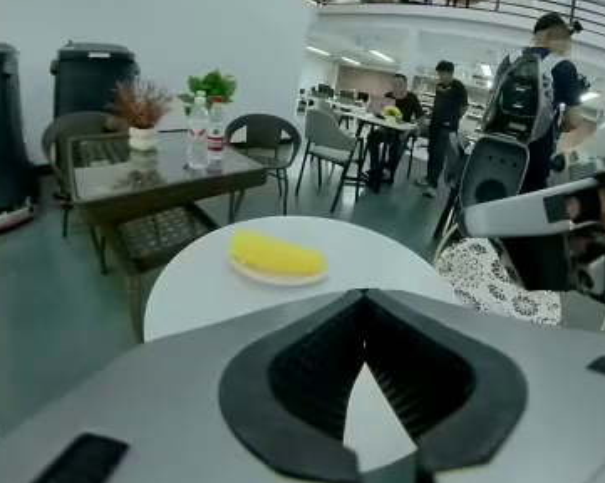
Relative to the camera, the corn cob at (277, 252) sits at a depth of 0.437 m.
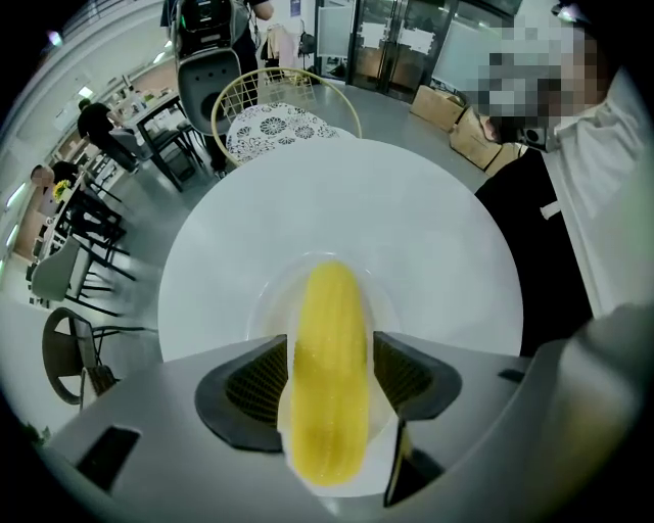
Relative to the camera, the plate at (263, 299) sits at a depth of 0.133 m.
